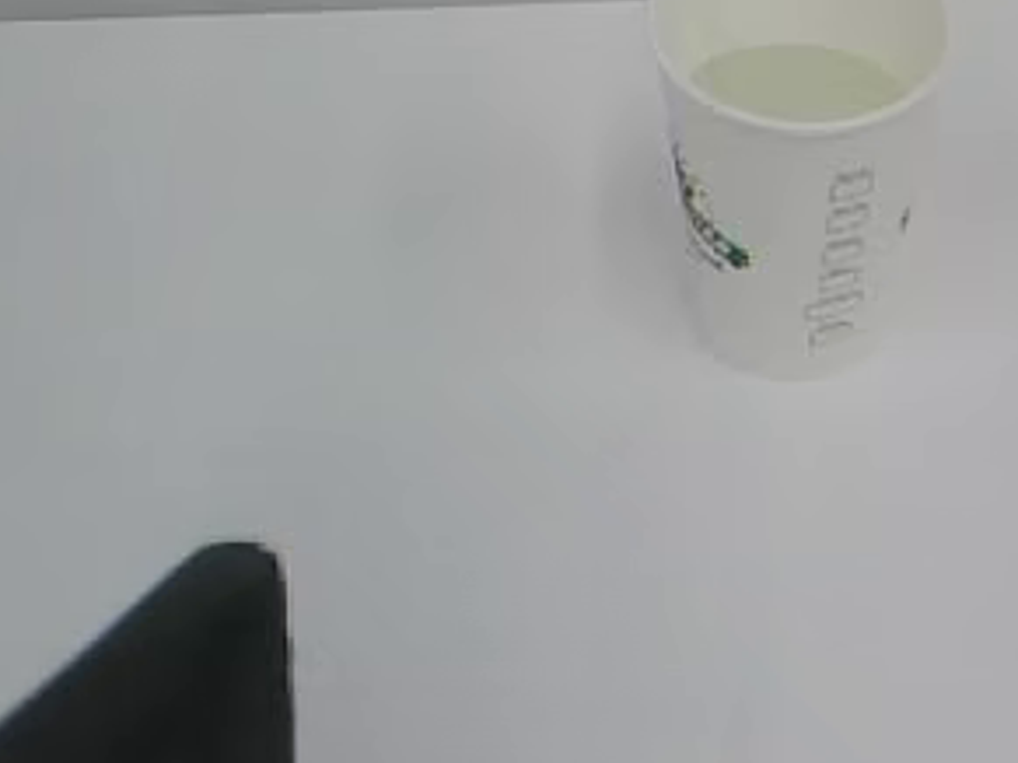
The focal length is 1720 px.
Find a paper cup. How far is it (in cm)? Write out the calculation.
Position in the image: (799, 145)
Edges: (669, 150), (925, 150)
Span in the image = 925 - 669 = 256 px
Physical span: about 6.7 cm
Distance = focal length * physical span / span in the image = 1720 * 6.7 / 256 = 45.0 cm
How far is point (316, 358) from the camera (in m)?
0.526
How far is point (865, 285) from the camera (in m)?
0.488
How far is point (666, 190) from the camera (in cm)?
57.7
